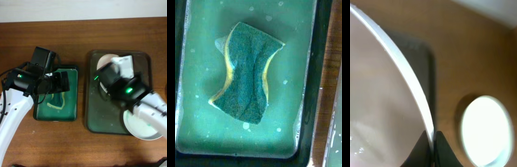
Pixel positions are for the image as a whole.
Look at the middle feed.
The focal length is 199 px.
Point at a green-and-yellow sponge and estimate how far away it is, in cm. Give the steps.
Position in the image: (245, 72)
Opposite edges: (233, 117), (259, 30)
Size in pixels = sqrt((259 - 233)**2 + (117 - 30)**2) = 91 px
True size ~ 11.9 cm
Depth = focal length * true size / size in pixels = 199 * 11.9 / 91 = 26.0 cm
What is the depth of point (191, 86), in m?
0.27
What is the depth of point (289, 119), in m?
0.29
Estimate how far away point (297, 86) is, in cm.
28.6
